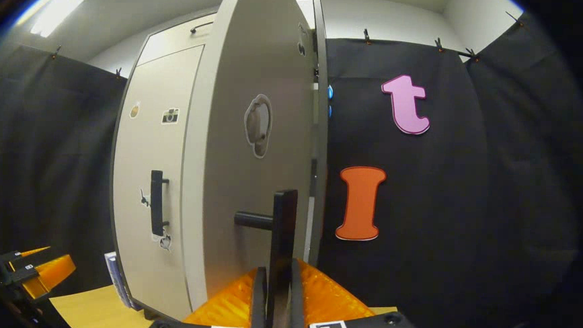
The distance between the camera and the surface at x=350, y=242 comes out to 32.2 inches.
The estimated depth of the surface at x=148, y=177 from the camera is 15.8 inches.
The Euclidean distance from the surface at x=127, y=57 to the surface at x=126, y=258 measures 84.8 inches.
The surface at x=423, y=179 is at a depth of 29.4 inches.
The camera is separated from the surface at x=407, y=103 by 30.8 inches.
Looking through the camera, the surface at x=126, y=258 is about 16.4 inches away.
Relative to the camera, the surface at x=434, y=284 sits at a depth of 25.5 inches.
